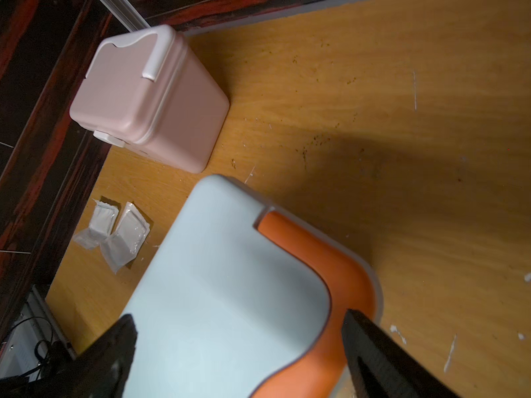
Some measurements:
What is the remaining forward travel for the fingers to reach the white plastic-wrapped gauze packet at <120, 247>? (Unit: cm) 30.1 centimeters
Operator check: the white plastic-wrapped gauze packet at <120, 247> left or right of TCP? left
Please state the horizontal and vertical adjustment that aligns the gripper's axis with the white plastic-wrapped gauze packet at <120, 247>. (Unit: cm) left by 24.1 centimeters, then down by 20.3 centimeters
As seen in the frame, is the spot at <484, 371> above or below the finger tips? below
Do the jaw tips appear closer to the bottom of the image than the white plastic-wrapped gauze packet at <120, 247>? yes
